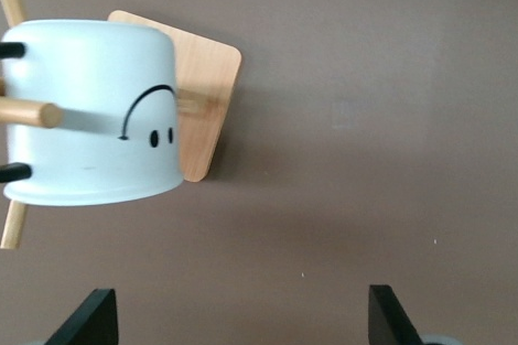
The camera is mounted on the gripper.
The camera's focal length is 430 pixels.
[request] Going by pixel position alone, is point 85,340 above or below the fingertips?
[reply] Point 85,340 appears below the fingertips in the image.
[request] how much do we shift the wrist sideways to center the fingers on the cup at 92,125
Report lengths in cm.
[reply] Roughly 7.6 centimeters left for the cup at 92,125.
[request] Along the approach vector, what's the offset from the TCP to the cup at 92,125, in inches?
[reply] About 1.8 inches.
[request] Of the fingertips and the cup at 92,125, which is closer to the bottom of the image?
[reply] The fingertips are closer to the bottom edge than the cup at 92,125.
